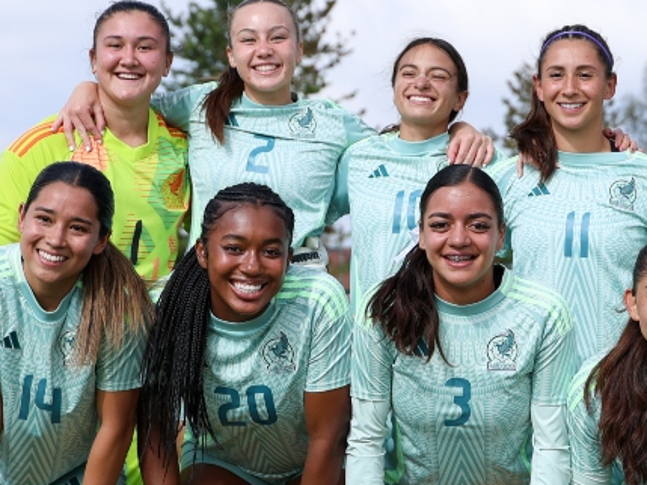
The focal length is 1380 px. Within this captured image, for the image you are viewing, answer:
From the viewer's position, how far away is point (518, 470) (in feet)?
13.8

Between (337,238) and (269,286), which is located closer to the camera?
(269,286)

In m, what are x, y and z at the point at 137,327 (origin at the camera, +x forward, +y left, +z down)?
(4.28, 0.55, 0.26)

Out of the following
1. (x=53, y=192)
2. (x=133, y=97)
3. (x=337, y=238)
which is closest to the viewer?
(x=53, y=192)

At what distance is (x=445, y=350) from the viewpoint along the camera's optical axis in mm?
4153

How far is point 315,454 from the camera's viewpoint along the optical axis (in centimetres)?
423

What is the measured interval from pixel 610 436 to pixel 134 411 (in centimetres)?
145

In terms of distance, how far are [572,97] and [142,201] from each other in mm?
1548

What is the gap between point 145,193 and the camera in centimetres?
503

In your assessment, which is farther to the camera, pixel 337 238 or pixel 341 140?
pixel 337 238

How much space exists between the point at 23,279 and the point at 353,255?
1185 mm

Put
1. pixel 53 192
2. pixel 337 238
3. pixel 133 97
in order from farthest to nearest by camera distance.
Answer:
pixel 337 238 → pixel 133 97 → pixel 53 192

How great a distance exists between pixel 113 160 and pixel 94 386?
40.3 inches

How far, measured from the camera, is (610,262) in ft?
14.8

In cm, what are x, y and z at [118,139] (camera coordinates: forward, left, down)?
(511, 72, -36)

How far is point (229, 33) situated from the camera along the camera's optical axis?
5.28 m

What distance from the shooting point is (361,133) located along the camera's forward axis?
17.3 feet

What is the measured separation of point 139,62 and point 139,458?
4.73 ft

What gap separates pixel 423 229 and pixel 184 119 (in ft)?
4.69

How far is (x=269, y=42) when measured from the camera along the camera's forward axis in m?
5.09

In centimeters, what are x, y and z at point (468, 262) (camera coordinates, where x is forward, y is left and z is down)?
(408, -43, 6)

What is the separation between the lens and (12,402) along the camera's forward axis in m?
4.27
